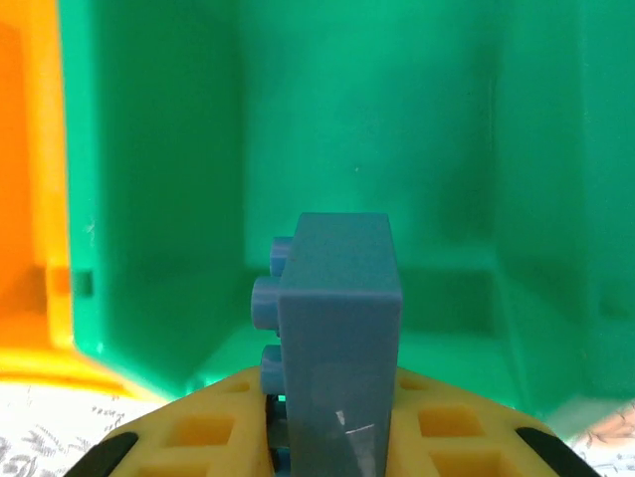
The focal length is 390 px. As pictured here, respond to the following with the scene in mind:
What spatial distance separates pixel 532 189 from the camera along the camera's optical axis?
0.335 ft

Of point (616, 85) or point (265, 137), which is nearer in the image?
point (616, 85)

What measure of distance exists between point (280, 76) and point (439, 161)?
0.073m

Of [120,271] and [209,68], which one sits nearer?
[120,271]

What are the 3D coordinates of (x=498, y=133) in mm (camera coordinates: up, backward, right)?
(37, -136, 64)

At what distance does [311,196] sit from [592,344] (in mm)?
109

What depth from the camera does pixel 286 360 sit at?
64 mm

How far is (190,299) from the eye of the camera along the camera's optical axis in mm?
124

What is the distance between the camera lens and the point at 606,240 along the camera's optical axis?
0.066 meters

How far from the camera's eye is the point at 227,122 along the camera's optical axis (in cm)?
15.1

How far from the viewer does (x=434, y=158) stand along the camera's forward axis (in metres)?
0.144

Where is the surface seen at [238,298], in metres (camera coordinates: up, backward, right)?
(-0.023, -0.153, -0.031)

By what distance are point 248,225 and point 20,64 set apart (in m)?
0.148

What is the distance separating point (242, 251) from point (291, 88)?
0.227ft

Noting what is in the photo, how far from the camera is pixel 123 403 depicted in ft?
0.636

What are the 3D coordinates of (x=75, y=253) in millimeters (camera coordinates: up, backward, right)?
(-4, -93, -58)

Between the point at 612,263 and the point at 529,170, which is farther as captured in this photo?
the point at 529,170

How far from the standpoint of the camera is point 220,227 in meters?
0.144

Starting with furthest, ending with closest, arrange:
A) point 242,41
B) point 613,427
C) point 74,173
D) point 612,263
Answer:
point 242,41
point 613,427
point 74,173
point 612,263

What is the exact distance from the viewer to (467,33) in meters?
0.138

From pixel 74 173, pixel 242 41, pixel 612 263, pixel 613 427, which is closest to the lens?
pixel 612 263

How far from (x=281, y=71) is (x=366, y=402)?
13.5 cm

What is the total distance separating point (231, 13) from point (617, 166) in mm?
148
